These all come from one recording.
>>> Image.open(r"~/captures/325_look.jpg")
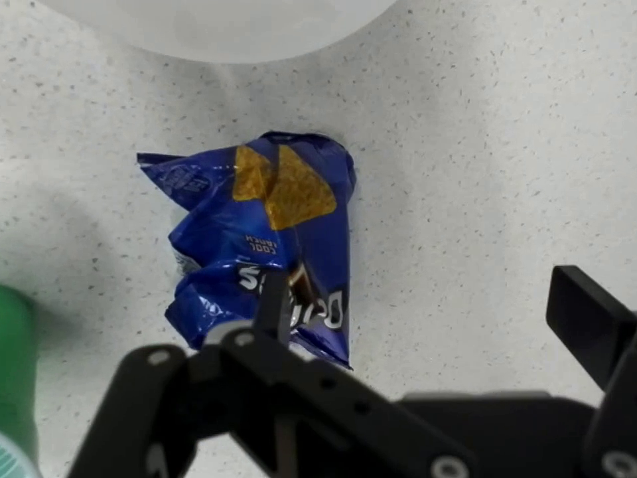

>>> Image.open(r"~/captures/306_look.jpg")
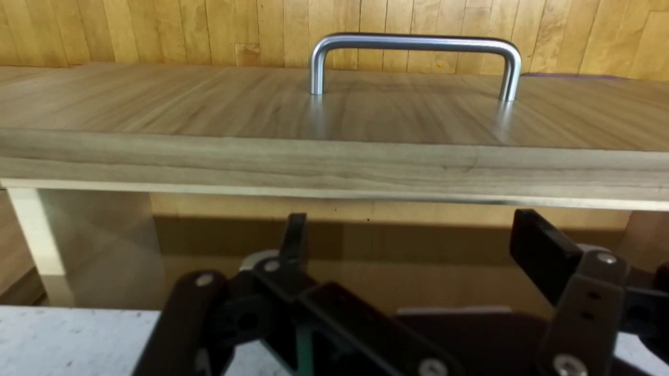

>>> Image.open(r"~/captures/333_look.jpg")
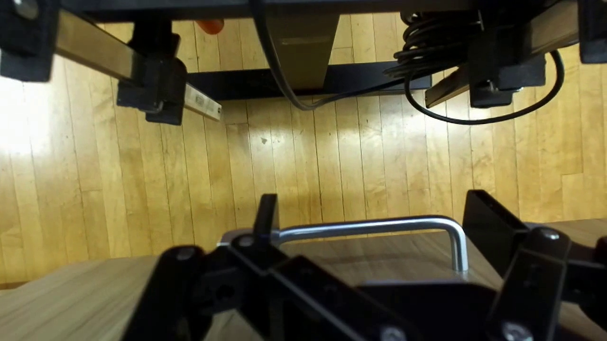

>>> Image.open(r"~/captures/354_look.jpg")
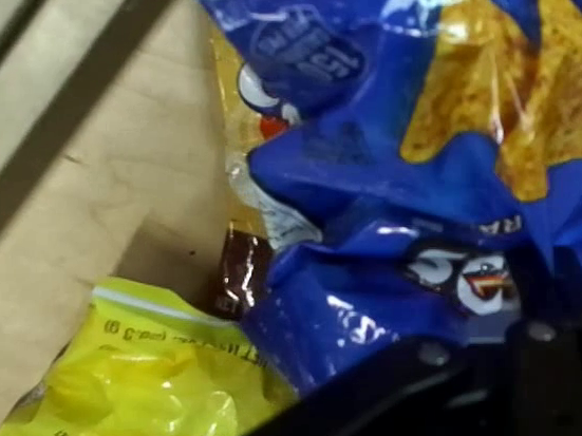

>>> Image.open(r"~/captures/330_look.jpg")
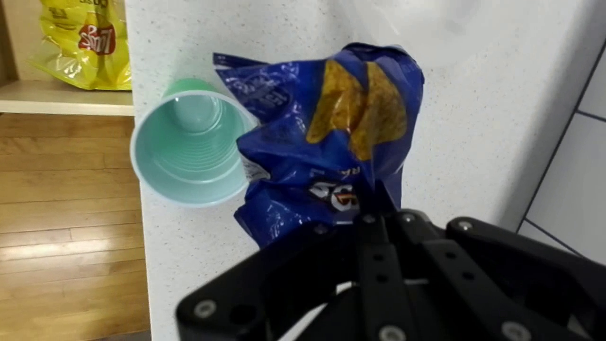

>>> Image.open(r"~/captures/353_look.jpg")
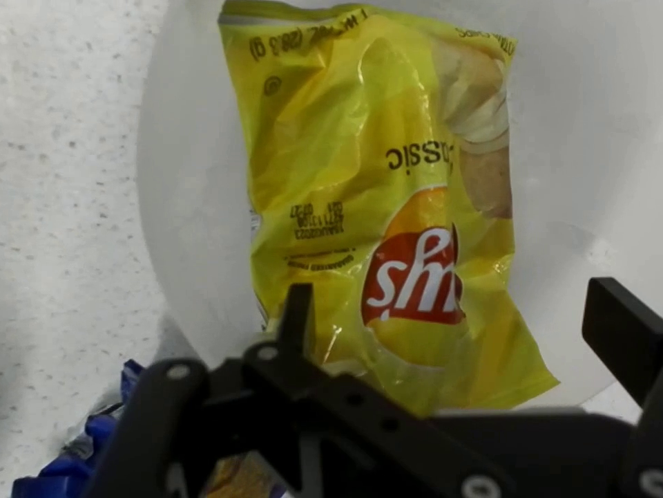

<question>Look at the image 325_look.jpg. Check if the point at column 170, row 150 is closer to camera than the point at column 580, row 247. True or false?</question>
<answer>true</answer>
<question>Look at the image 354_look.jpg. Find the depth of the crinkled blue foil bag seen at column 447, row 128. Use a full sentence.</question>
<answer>The estimated depth of the crinkled blue foil bag seen at column 447, row 128 from the camera is 13.3 cm.</answer>
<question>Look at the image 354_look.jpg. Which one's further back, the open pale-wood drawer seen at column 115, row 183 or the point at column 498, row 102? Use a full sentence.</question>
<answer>Seen from the camera, of the open pale-wood drawer seen at column 115, row 183 and the point at column 498, row 102 the further one is the open pale-wood drawer seen at column 115, row 183.</answer>
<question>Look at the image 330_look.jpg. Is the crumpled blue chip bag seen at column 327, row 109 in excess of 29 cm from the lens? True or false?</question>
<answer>false</answer>
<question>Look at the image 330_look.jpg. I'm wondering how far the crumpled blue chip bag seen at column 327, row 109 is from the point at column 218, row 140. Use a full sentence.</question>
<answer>The estimated distance from the crumpled blue chip bag seen at column 327, row 109 to the point at column 218, row 140 is 22.3 cm.</answer>
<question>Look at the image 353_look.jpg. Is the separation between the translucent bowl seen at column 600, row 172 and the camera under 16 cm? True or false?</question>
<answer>false</answer>
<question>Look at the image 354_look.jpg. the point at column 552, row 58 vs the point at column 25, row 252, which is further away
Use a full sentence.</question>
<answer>Checking the point at column 552, row 58 against the point at column 25, row 252, the farther from the camera turns out to be the point at column 25, row 252.</answer>
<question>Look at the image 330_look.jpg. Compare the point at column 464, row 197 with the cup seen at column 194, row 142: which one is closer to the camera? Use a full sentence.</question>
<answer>Between the point at column 464, row 197 and the cup seen at column 194, row 142, the lens is nearest to the cup seen at column 194, row 142.</answer>
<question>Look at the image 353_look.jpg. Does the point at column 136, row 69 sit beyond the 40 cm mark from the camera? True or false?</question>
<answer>false</answer>
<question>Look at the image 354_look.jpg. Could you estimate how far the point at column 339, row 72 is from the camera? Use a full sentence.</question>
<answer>The depth of the point at column 339, row 72 is 13.4 cm.</answer>
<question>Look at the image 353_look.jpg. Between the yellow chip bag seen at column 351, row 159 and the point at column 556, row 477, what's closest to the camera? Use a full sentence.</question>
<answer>Of the yellow chip bag seen at column 351, row 159 and the point at column 556, row 477, the lower depth value goes to the point at column 556, row 477.</answer>
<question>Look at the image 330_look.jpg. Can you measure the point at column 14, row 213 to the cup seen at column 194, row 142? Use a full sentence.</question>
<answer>Going straight from the point at column 14, row 213 to the cup seen at column 194, row 142 covers 124.7 cm.</answer>
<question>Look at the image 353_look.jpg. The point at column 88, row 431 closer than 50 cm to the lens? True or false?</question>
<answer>true</answer>
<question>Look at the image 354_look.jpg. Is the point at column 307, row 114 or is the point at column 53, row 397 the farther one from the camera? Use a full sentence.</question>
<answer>Depth comparison of the point at column 307, row 114 and the point at column 53, row 397: the farther is the point at column 53, row 397.</answer>
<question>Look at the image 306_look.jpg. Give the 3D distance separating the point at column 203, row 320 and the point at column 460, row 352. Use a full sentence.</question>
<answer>The estimated distance from the point at column 460, row 352 to the point at column 203, row 320 is 6.0 cm.</answer>
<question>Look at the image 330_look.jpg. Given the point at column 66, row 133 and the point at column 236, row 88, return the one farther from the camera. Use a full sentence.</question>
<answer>From the camera's viewpoint, the farther of the point at column 66, row 133 and the point at column 236, row 88 is the point at column 66, row 133.</answer>
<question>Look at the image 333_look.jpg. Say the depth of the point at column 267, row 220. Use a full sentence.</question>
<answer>The z-distance from the camera to the point at column 267, row 220 is 13.1 cm.</answer>
